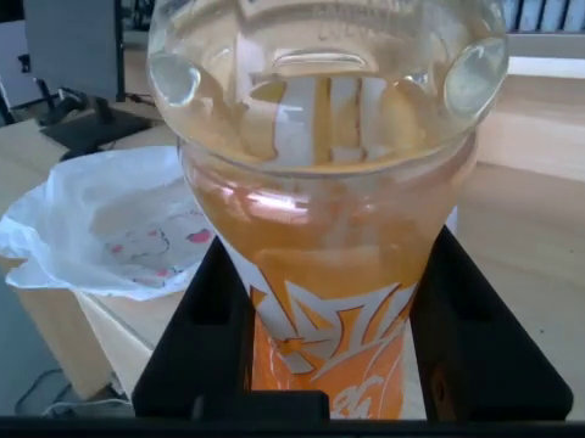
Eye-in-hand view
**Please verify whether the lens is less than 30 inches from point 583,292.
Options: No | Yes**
Yes

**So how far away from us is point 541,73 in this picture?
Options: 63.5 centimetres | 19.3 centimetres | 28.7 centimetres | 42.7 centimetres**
42.7 centimetres

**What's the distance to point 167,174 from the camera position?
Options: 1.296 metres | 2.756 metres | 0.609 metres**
0.609 metres

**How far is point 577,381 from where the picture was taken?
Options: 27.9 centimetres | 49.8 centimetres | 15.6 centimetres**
27.9 centimetres

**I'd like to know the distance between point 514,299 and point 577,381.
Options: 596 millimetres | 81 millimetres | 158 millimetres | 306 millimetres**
81 millimetres

